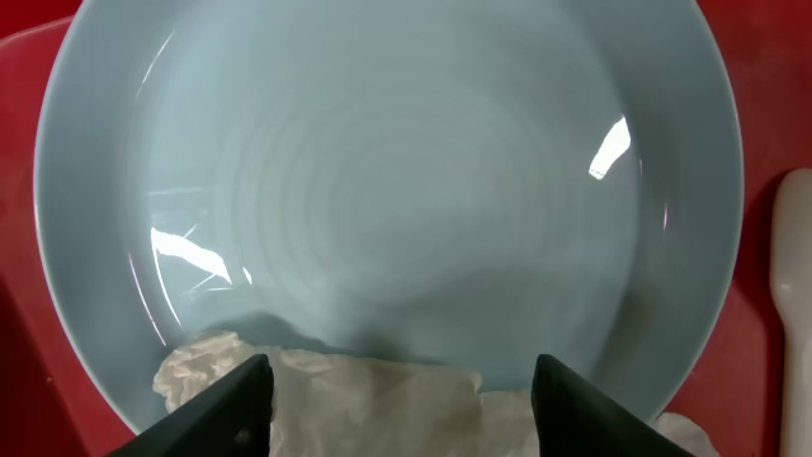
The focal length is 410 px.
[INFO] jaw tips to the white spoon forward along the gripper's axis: 4.4 centimeters
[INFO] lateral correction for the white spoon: right
